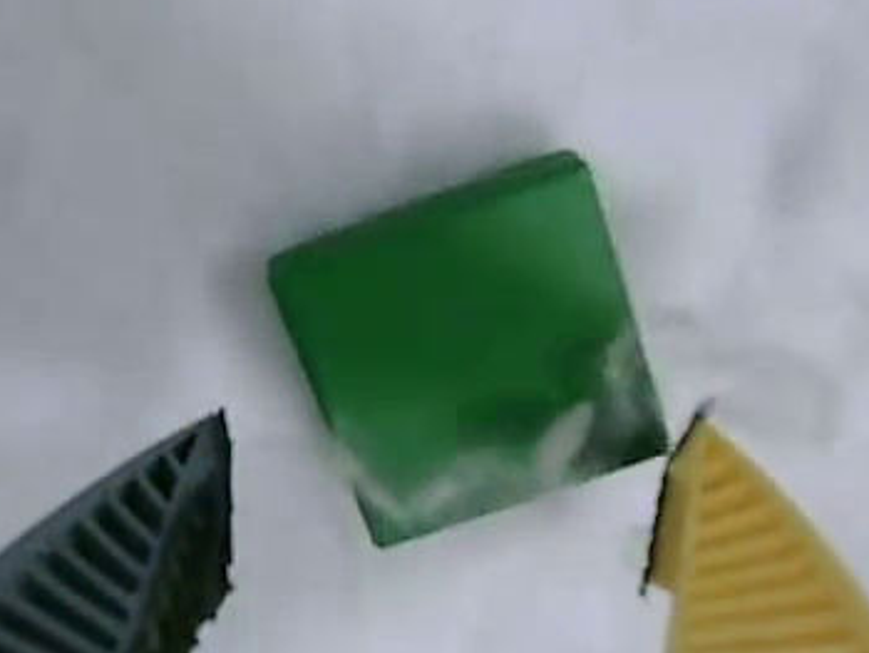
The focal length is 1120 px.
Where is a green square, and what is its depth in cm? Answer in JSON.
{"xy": [468, 333], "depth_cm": 12.0}
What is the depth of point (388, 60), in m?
0.118
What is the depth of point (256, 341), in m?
0.128
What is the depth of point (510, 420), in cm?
12.3
